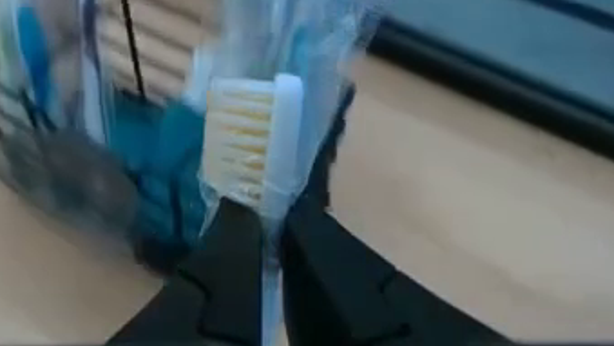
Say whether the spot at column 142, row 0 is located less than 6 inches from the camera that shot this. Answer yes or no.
no
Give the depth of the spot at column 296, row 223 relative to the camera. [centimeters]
That's 9.3 centimeters.
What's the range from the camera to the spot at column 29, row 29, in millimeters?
199 millimeters or so.
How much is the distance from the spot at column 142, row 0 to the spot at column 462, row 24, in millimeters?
roughly 1389 millimeters
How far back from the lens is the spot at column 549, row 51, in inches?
63.5 inches, roughly.
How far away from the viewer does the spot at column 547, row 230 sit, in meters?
The camera is 0.325 meters from the spot at column 547, row 230.
